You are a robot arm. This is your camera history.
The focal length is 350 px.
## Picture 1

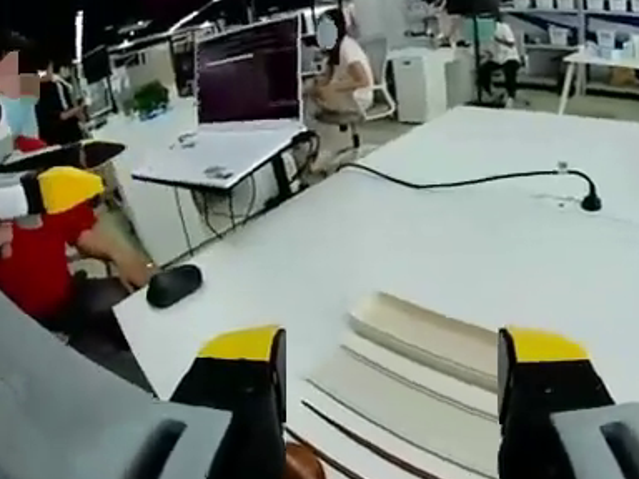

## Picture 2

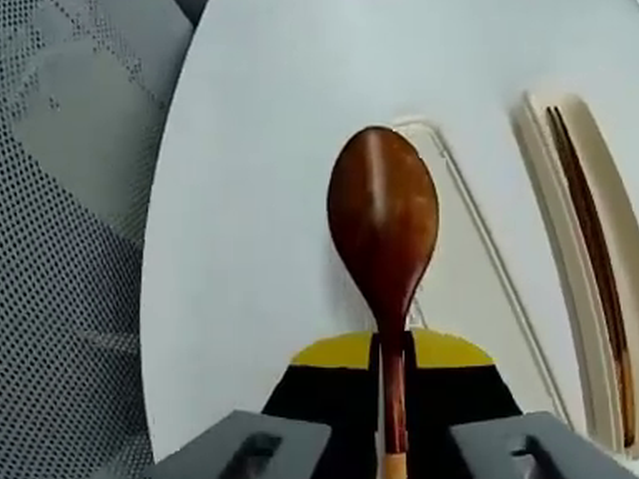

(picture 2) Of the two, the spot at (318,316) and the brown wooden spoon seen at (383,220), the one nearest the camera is the brown wooden spoon seen at (383,220).
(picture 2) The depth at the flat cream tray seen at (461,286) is 17 centimetres.
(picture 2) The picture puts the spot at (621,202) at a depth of 15 centimetres.
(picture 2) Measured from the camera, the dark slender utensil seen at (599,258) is 15 centimetres away.
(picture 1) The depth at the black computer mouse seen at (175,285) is 51 centimetres.
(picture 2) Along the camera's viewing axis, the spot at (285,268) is 18 centimetres out.
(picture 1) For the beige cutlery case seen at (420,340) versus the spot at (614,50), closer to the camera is the beige cutlery case seen at (420,340).
